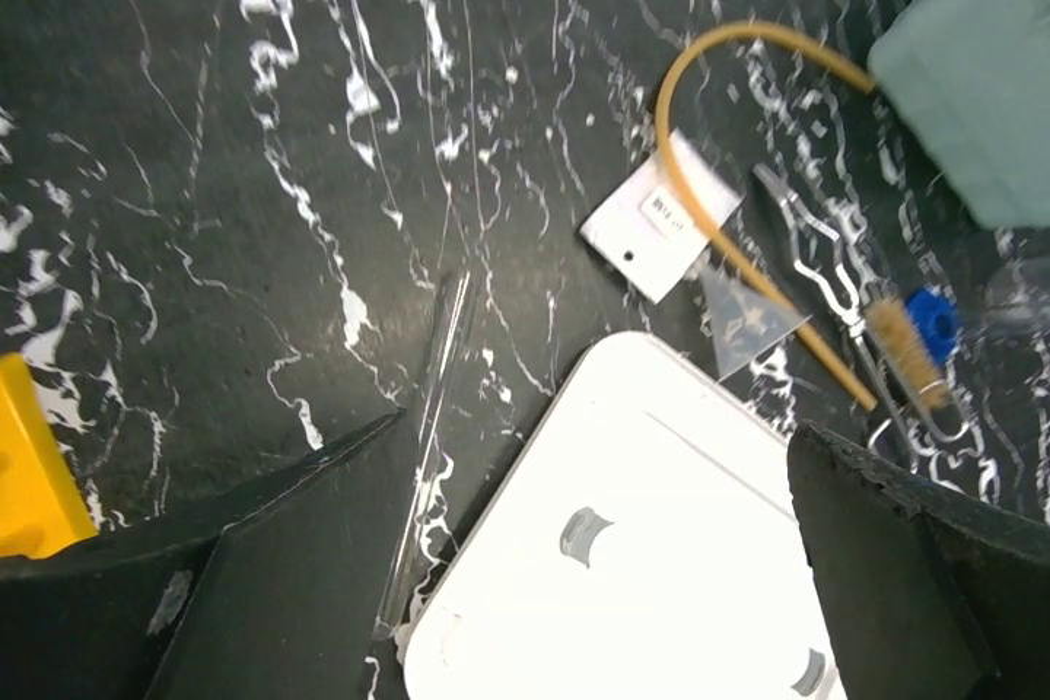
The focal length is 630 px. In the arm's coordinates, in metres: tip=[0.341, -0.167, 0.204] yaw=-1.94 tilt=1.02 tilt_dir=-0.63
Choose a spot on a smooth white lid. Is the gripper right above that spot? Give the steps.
Smooth white lid: at (642, 554)
Spot straight below the gripper: (455, 419)
Error right in the picture ≈ 0.104 m
Error up in the picture ≈ -0.075 m
Picture right, in the arm's axes = (cos(yaw), sin(yaw)) = (cos(-1.94), sin(-1.94)) = (-0.361, -0.933)
Picture up, in the arm's axes = (-sin(yaw), cos(yaw)) = (0.933, -0.361)
Move = error right * picture right + error up * picture up = 0.104 * (-0.361, -0.933) + (-0.075) * (0.933, -0.361) = (-0.108, -0.070) m
Goal = tip + move = (0.341, -0.167) + (-0.108, -0.070) = (0.233, -0.237) m
Distance to move = sqrt((-0.108)^2 + (-0.070)^2) = 0.129 m
Lined up (within 0.02 m)? 0.129 >= 0.02, so no
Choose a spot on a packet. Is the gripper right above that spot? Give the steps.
Packet: at (656, 219)
Spot straight below the gripper: (455, 419)
Error right in the picture ≈ 0.106 m
Error up in the picture ≈ 0.112 m
Picture right, in the arm's axes = (cos(yaw), sin(yaw)) = (cos(-1.94), sin(-1.94)) = (-0.361, -0.933)
Picture up, in the arm's axes = (-sin(yaw), cos(yaw)) = (0.933, -0.361)
Move = error right * picture right + error up * picture up = 0.106 * (-0.361, -0.933) + 0.112 * (0.933, -0.361) = (0.066, -0.139) m
Goal = tip + move = (0.341, -0.167) + (0.066, -0.139) = (0.407, -0.306) m
Distance to move = sqrt(0.066^2 + (-0.139)^2) = 0.154 m
Lined up (within 0.02 m)? 0.154 >= 0.02, so no
